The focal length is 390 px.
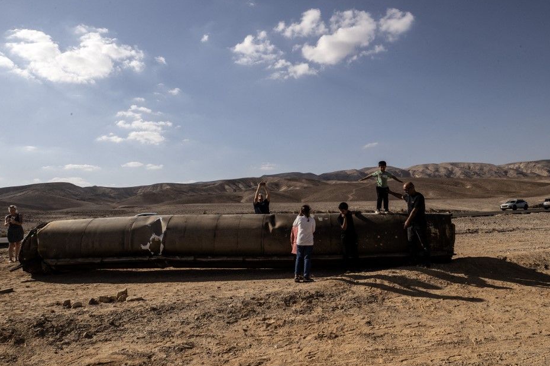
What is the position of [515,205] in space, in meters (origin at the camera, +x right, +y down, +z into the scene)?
(23.94, 2.25, 38.60)

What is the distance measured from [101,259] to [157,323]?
4540 mm

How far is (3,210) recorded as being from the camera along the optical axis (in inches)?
2547

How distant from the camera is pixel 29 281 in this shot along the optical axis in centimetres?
961

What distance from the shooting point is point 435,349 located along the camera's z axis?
507 centimetres

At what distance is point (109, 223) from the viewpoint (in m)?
10.3

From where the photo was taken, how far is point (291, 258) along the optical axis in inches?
361

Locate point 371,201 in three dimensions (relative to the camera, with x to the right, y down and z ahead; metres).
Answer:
(17.00, 3.26, 68.55)

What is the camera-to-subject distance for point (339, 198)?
259ft

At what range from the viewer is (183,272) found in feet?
32.8

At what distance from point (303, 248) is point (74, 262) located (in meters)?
5.96

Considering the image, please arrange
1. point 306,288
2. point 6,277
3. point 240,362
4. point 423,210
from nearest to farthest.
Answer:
point 240,362 → point 306,288 → point 423,210 → point 6,277

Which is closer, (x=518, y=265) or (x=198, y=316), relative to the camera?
(x=198, y=316)

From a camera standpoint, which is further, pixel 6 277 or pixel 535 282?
pixel 6 277

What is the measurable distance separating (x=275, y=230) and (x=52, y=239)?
5.77 meters

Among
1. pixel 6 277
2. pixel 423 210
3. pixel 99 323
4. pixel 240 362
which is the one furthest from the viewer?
pixel 6 277

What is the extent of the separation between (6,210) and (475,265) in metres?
72.4

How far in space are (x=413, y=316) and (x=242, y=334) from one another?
8.90 feet

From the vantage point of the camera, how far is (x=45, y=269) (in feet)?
33.3

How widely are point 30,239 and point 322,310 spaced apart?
812 cm

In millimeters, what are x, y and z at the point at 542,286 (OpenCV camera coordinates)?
(5265, 2040, 7663)

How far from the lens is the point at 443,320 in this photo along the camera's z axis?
6.01 metres

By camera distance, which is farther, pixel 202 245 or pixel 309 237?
pixel 202 245
